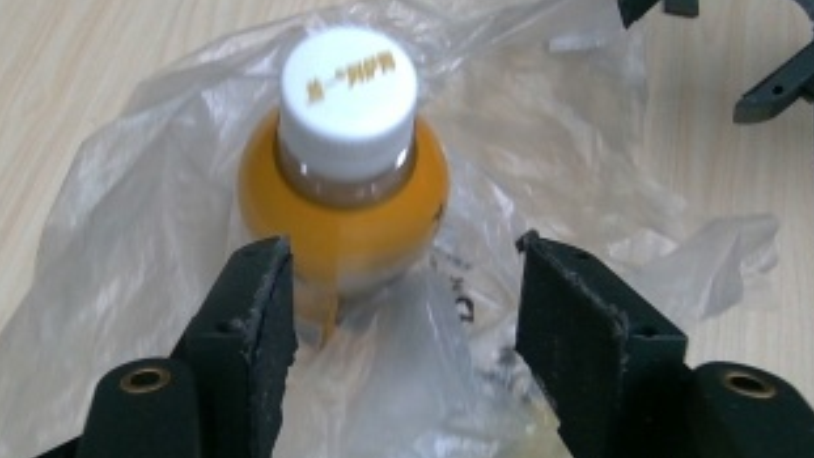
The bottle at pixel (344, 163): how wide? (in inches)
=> 2.1 in
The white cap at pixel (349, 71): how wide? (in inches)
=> 1.1 in
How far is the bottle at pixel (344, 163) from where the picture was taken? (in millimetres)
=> 123 mm
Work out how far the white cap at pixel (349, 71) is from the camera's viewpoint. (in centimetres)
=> 12.0 cm
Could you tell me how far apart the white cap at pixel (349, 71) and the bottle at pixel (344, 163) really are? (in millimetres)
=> 19 mm
